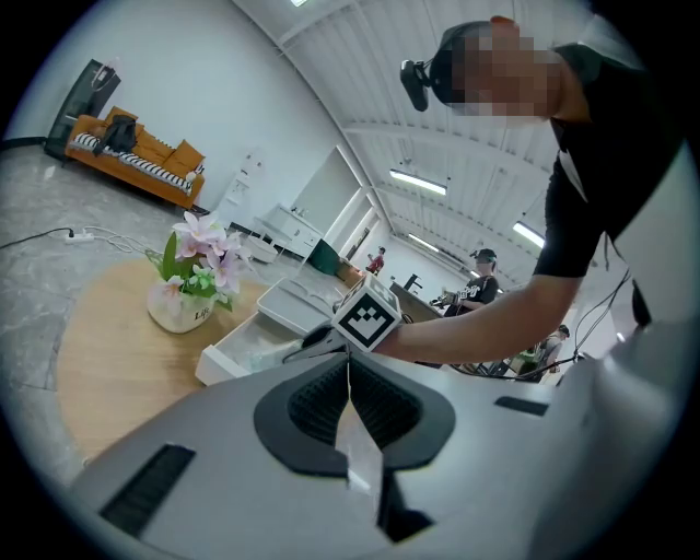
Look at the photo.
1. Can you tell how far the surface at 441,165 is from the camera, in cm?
231
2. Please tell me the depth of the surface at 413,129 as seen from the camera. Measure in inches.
74
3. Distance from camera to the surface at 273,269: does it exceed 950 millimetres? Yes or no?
yes
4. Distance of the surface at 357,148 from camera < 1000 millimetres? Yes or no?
no
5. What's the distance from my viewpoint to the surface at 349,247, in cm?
504
